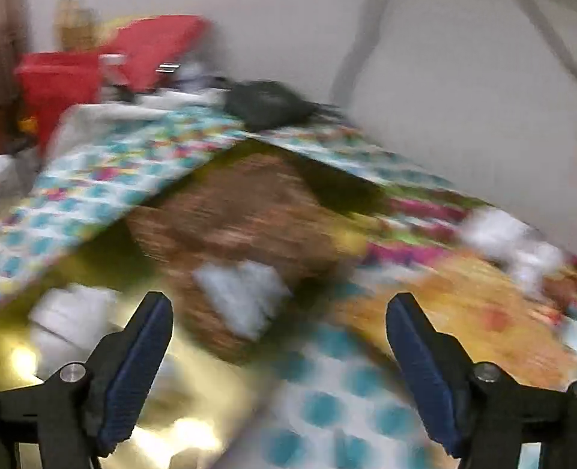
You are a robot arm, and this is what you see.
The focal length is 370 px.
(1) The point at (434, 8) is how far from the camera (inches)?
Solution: 12.7 inches or so.
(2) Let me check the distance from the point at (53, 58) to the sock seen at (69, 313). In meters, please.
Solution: Around 0.422 meters.
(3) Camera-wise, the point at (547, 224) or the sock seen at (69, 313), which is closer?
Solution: The sock seen at (69, 313).
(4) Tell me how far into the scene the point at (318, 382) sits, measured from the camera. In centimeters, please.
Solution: Its depth is about 22.6 centimeters.
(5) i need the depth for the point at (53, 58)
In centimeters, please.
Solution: Approximately 40.6 centimeters.
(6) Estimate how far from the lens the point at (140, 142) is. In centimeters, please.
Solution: Estimated at 42.1 centimeters.
